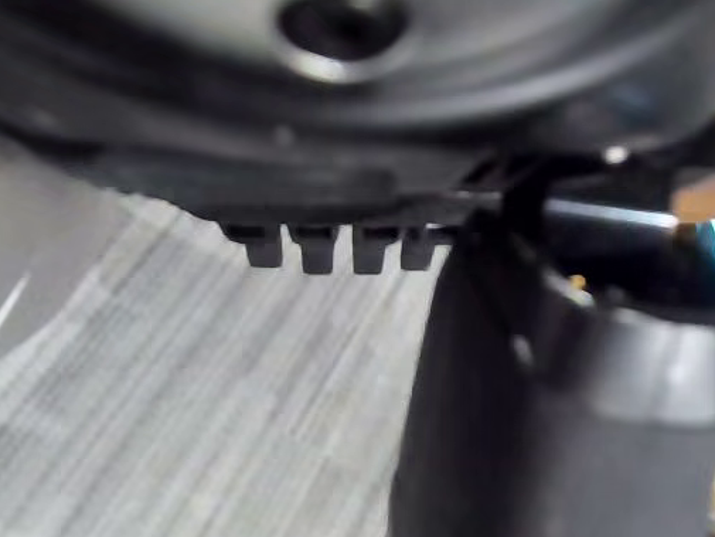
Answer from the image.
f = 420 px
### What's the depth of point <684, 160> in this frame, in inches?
2.1

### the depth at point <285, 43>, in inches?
1.7

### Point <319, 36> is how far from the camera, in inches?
1.7

